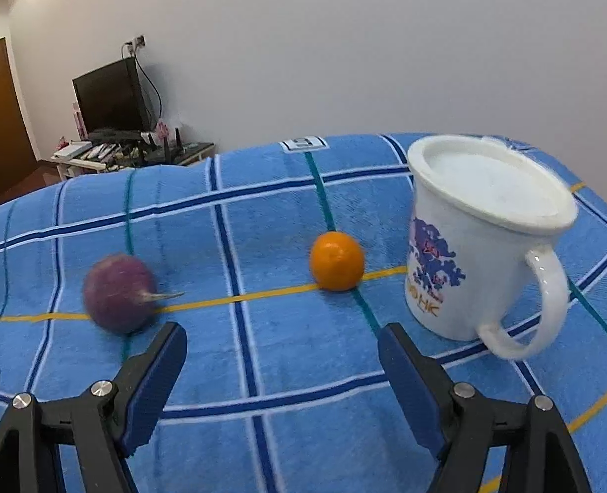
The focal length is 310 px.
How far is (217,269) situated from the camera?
0.711 ft

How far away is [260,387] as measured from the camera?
0.149m

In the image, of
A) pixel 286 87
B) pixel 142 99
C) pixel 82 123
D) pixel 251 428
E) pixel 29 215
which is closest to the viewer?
pixel 251 428

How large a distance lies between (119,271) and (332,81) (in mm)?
1078

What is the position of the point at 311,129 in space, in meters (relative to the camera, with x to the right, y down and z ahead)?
(0.038, -0.471, 1.170)

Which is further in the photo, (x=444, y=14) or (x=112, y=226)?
(x=444, y=14)

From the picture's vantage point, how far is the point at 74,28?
1.321 m

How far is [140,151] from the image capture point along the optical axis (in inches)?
52.22

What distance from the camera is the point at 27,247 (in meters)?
0.197

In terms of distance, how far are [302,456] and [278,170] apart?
0.639 feet

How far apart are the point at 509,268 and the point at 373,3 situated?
1051 mm

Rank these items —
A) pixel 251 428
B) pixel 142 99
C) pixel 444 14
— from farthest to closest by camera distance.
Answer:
pixel 142 99 > pixel 444 14 > pixel 251 428

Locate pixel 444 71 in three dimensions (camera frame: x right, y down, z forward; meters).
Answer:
(0.474, -0.571, 0.805)

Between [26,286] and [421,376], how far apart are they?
1.008ft

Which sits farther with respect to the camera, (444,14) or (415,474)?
(444,14)

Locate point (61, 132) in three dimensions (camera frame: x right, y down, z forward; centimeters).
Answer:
(-239.9, -115.7, 218.1)

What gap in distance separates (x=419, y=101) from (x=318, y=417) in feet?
3.435

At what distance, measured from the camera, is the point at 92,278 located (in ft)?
0.520

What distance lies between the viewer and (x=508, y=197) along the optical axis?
12.2cm

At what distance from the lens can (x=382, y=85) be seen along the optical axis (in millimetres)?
937

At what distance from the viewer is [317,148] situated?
0.246 m

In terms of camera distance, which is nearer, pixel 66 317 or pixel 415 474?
pixel 415 474

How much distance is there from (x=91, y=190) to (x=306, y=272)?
7.87 inches
